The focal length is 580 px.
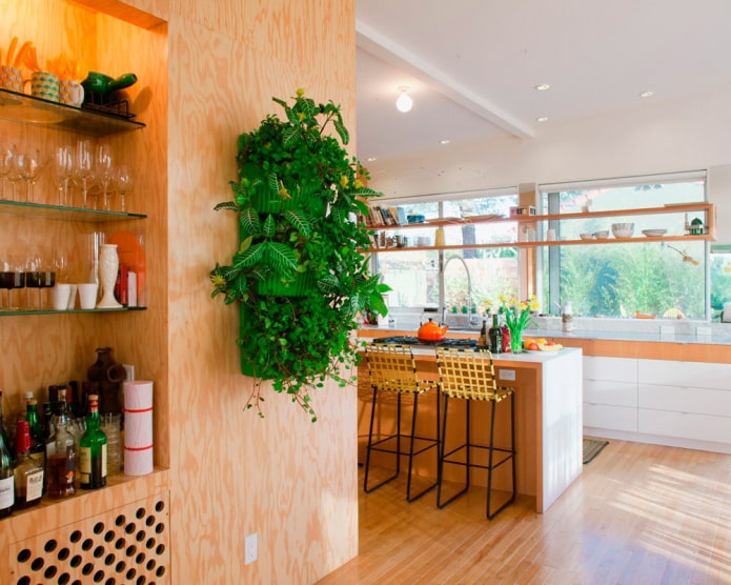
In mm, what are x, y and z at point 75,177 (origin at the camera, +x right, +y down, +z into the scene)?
(-968, -384, 1939)

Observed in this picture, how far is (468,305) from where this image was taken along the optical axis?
684cm

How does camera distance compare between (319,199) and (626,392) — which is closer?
(319,199)

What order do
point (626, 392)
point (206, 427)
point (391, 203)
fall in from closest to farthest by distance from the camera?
point (206, 427)
point (626, 392)
point (391, 203)

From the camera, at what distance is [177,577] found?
6.55 feet

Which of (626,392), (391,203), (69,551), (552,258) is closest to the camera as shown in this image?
(69,551)

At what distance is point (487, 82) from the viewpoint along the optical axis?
4.69m

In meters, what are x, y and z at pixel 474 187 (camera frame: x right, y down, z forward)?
(1.24, -1.19, 6.60)

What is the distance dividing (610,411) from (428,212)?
325cm

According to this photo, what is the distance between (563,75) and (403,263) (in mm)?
3283

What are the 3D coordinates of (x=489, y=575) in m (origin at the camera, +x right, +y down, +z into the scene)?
(0.57, 1.30, 2.68)

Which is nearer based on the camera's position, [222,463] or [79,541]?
[79,541]

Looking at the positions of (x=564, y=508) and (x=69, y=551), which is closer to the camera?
(x=69, y=551)

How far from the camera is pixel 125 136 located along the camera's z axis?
2105mm

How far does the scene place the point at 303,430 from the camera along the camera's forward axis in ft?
8.36

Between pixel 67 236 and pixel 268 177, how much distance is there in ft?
2.39

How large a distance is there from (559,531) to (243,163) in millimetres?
2508

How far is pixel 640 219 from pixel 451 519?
3.75m

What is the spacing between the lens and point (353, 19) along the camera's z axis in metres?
2.84

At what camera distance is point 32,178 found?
183cm

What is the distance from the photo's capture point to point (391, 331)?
19.9 feet

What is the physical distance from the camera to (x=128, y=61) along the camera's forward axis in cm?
208

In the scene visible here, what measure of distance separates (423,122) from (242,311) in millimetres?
4070
